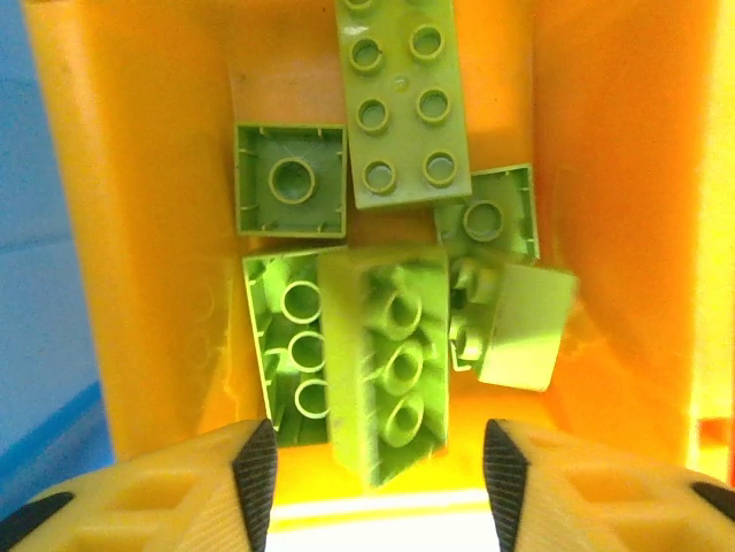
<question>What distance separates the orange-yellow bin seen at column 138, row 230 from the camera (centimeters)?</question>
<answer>8.3 centimeters.</answer>
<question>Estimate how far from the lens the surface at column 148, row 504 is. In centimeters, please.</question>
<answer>7.0 centimeters.</answer>
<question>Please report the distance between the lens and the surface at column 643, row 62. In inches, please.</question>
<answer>3.5 inches.</answer>
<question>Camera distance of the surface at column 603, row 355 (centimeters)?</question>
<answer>11.2 centimeters.</answer>
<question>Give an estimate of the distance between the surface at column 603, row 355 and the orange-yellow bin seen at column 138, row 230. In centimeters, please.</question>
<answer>11.0 centimeters.</answer>
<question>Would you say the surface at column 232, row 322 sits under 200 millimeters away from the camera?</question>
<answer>Yes.</answer>
